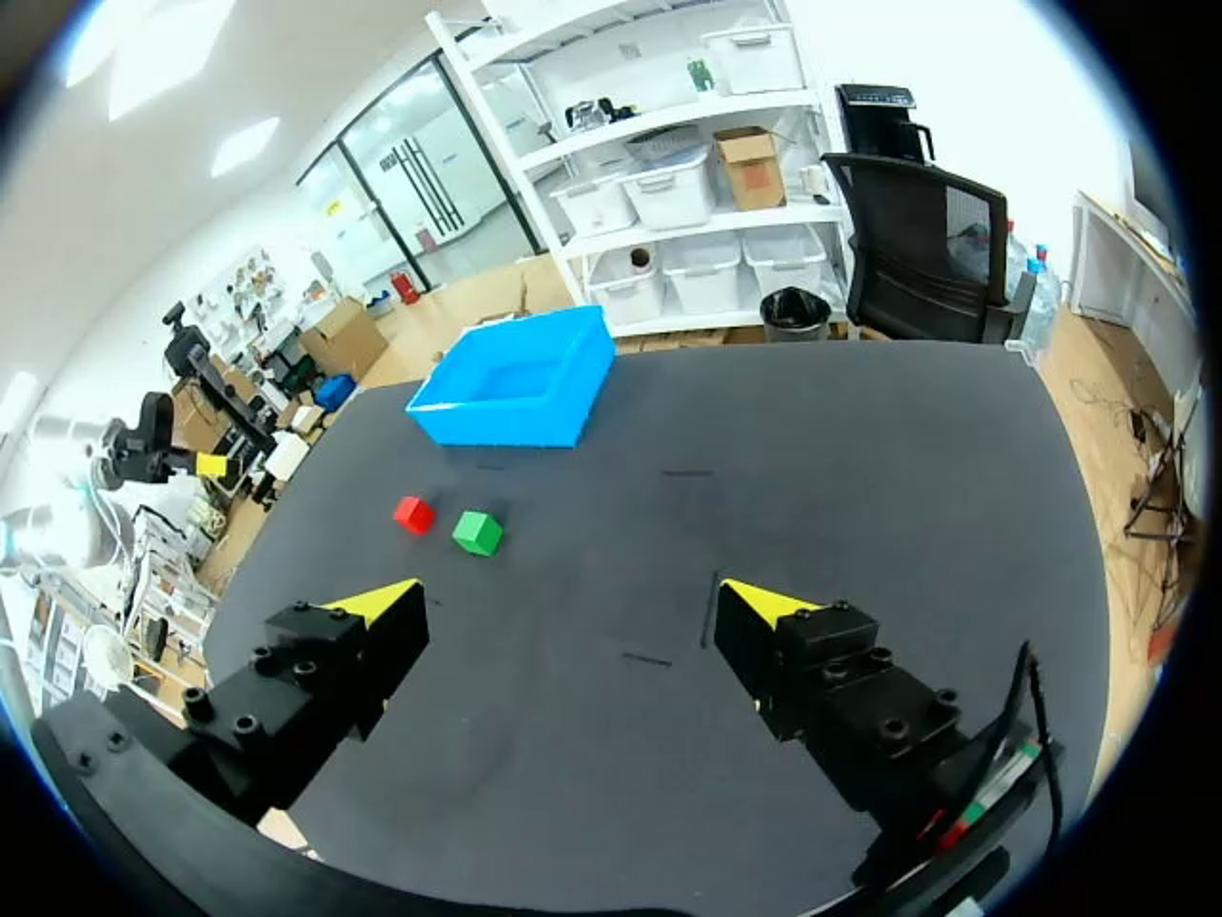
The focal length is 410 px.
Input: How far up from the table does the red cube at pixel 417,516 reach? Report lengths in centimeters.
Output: 2.7 centimetres
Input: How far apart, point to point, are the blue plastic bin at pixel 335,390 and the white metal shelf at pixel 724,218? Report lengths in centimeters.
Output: 300.7 centimetres
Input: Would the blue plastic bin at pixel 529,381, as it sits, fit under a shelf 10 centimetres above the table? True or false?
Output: True
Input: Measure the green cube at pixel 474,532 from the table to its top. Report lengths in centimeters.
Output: 2.7 centimetres
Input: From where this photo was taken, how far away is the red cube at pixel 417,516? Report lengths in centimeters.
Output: 41.0 centimetres
